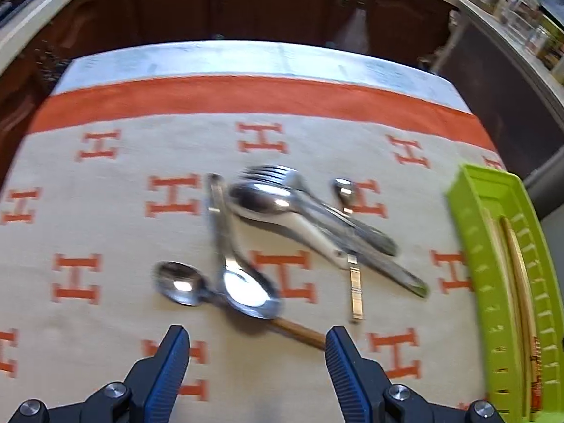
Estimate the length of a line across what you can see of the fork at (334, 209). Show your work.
True span ~ 14.5 cm
Edge pixels: (254, 166), (395, 242)
Apparent span = sqrt((395 - 254)**2 + (242 - 166)**2) = 160 px
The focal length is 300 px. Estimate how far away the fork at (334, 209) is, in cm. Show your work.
Depth = focal length * true span / apparent span = 300 * 14.5 / 160 = 27.2 cm
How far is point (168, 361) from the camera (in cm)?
9.2
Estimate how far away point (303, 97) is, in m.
0.320
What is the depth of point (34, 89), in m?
0.378
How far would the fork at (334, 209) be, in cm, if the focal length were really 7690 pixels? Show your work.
Depth = focal length * true span / apparent span = 7690 * 14.5 / 160 = 696.9 cm
